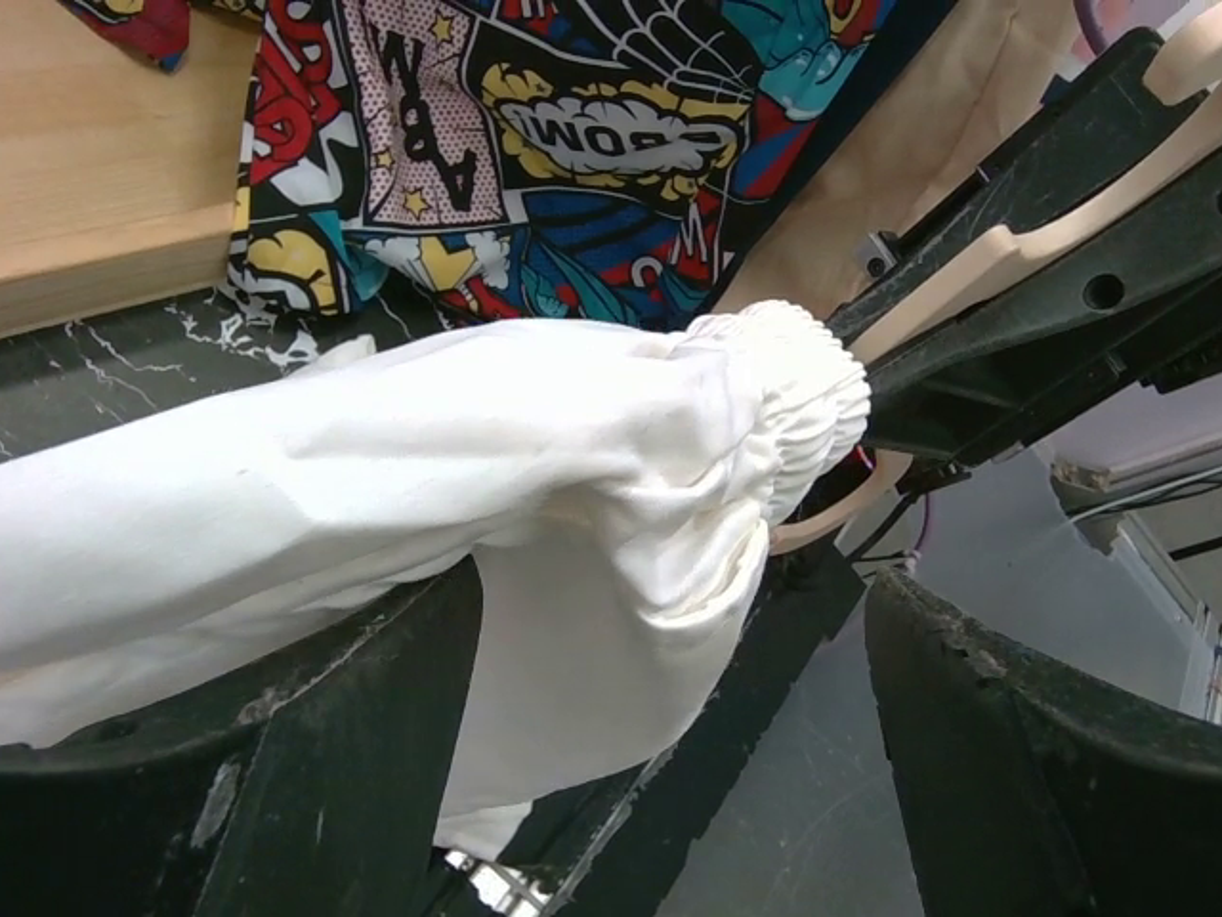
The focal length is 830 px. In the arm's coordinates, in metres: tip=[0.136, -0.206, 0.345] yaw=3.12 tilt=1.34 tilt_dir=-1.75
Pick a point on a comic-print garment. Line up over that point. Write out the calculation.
Comic-print garment: at (533, 151)
Going straight down, the gripper lands at: (665, 564)
Gap right in the picture ~ 0.063 m, after correcting for the viewing angle (in raw pixels, the point is left of the landing spot)
Gap up in the picture ~ 0.340 m
Picture right, in the arm's axes = (cos(yaw), sin(yaw)) = (cos(3.12), sin(3.12)) = (-1.000, 0.022)
Picture up, in the arm's axes = (-sin(yaw), cos(yaw)) = (-0.022, -1.000)
Move = gap right * picture right + gap up * picture up = 0.063 * (-1.000, 0.022) + 0.340 * (-0.022, -1.000) = (-0.070, -0.339) m
Target = tip + move = (0.136, -0.206) + (-0.070, -0.339) = (0.066, -0.545) m
Distance to move = sqrt((-0.070)**2 + (-0.339)**2) = 0.346 m
Already lined up (within 0.02 m)? 0.346 >= 0.02, so no
